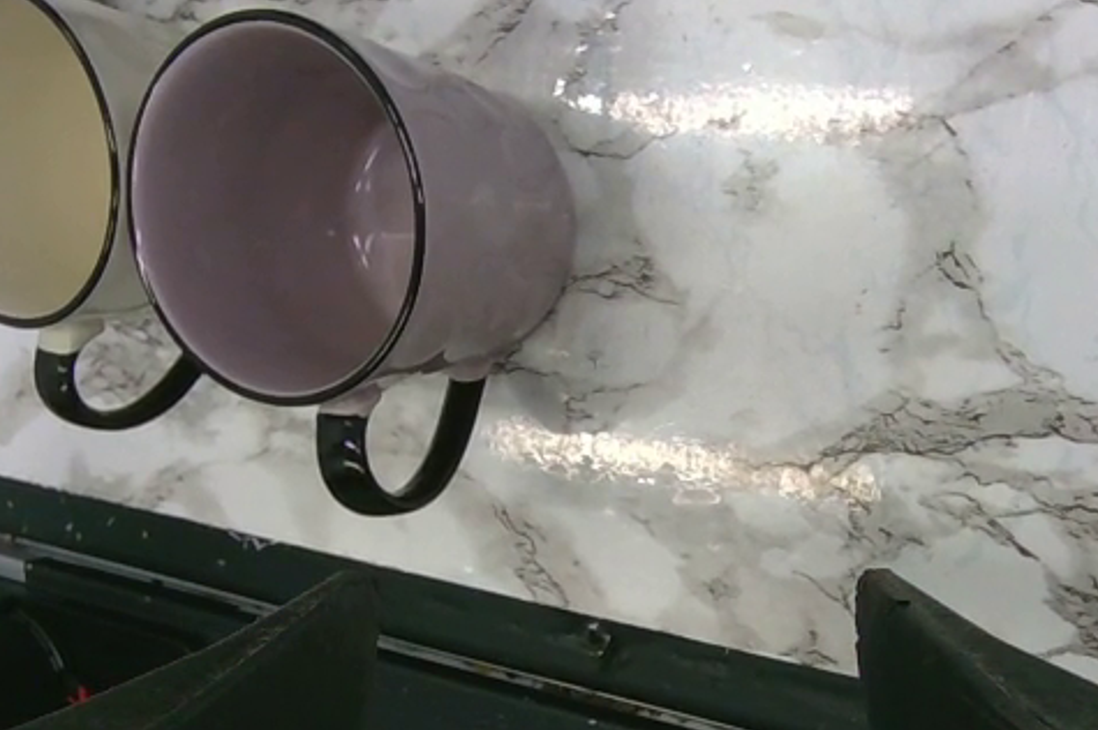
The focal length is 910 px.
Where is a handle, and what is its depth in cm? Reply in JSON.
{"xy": [350, 481], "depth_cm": 23.0}
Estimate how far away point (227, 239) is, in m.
0.241
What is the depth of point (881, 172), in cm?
24.2
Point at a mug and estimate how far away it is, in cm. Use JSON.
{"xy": [350, 211], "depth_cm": 29.0}
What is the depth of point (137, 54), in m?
0.234
